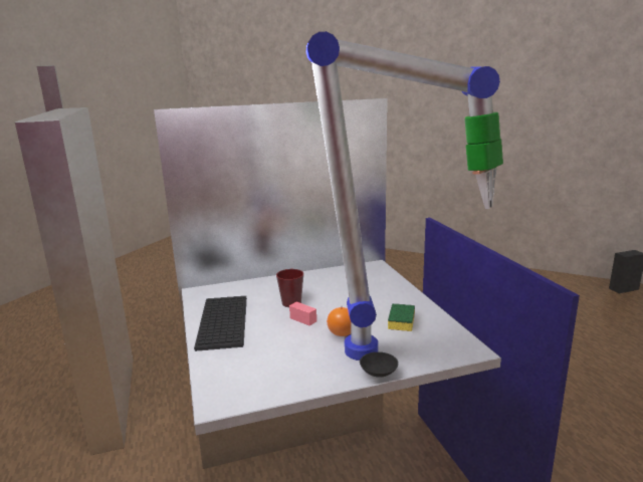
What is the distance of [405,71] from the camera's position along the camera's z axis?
3.432 ft

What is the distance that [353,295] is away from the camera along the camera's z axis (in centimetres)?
120.3

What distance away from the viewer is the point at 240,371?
3.986 feet

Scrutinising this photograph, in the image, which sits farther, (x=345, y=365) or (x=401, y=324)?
(x=401, y=324)

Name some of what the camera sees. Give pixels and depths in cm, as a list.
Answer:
- sponge [401,317]: 138.4 cm
- bowl [379,364]: 121.7 cm
- cup [290,286]: 150.0 cm
- box [302,313]: 142.3 cm

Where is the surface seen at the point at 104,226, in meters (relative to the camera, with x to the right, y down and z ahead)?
(-1.020, -0.069, 2.317)

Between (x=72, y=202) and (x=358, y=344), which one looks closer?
(x=358, y=344)

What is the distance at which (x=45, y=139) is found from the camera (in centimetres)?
163.4

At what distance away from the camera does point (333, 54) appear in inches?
39.64

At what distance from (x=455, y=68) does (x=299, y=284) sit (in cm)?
76.7

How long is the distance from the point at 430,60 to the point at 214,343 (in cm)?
88.0

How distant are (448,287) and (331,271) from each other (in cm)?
43.9

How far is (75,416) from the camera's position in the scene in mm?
2274

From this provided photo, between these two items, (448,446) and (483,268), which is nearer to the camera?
(483,268)

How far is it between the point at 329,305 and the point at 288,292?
0.13 m

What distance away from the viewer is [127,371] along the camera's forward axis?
7.964 ft

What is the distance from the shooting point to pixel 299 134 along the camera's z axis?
1653 millimetres

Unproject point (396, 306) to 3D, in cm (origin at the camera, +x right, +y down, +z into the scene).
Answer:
(22.0, 19.4, 144.9)
